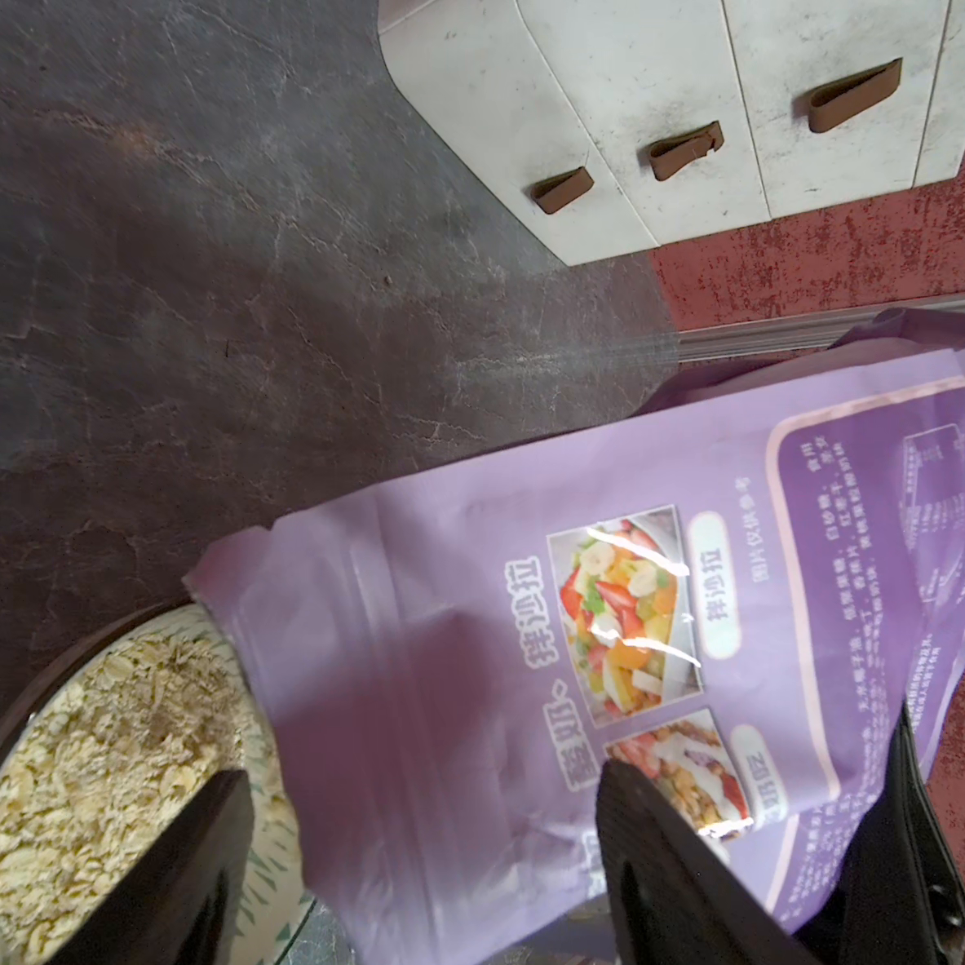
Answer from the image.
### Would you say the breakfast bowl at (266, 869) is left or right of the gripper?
left

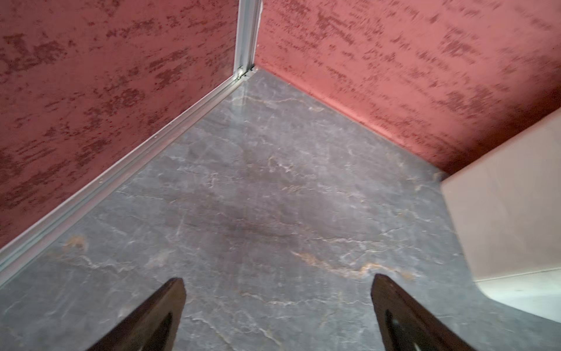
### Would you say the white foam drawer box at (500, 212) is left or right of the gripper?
right

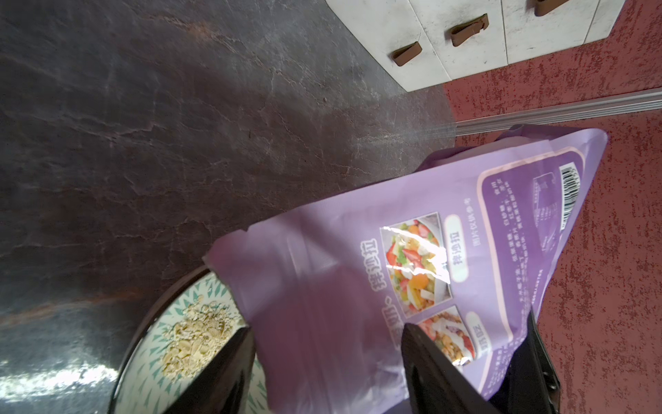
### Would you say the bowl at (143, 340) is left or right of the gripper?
left

